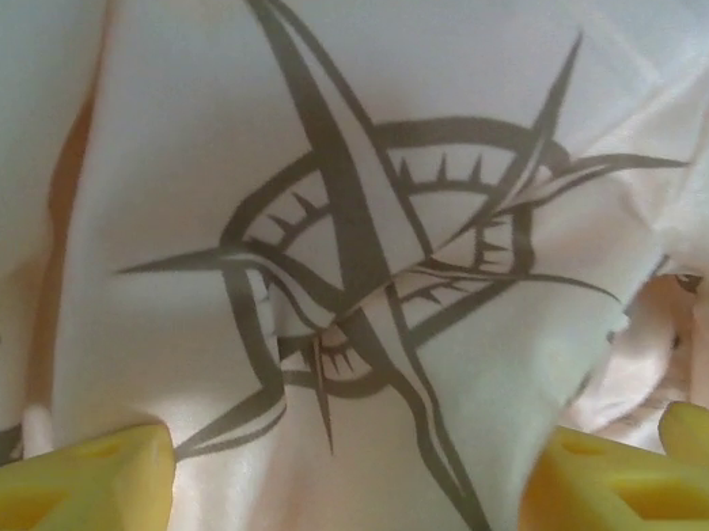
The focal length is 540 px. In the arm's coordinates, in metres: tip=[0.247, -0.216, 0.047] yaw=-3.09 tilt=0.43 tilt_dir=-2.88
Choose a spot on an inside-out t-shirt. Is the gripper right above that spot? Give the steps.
Inside-out t-shirt: at (363, 265)
Where the gripper would land: (336, 452)
Gap right in the image ≈ 0.006 m
Gap up in the image ≈ 0.034 m
Image right, in the arm's axes = (cos(yaw), sin(yaw)) = (cos(-3.09), sin(-3.09)) = (-0.999, -0.052)
Image up, in the arm's axes = (-sin(yaw), cos(yaw)) = (0.052, -0.999)
Move = gap right · image right + gap up · image up = 0.006 · (-0.999, -0.052) + 0.034 · (0.052, -0.999) = (-0.004, -0.034) m
Goal = tip + move = (0.247, -0.216) + (-0.004, -0.034) = (0.243, -0.250) m
Length of the move = √((-0.004)² + (-0.034)²) = 0.034 m
Lined up (within 0.02 m)? 0.034 ≥ 0.02, so no
